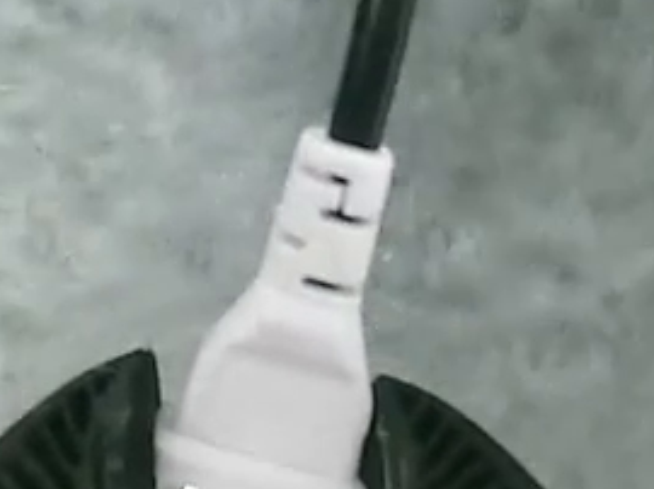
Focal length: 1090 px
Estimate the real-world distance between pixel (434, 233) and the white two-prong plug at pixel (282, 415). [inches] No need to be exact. 2 inches
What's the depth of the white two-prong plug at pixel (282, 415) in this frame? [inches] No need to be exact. 5 inches
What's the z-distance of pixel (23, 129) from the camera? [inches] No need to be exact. 6 inches
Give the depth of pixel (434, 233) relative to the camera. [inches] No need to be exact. 6 inches
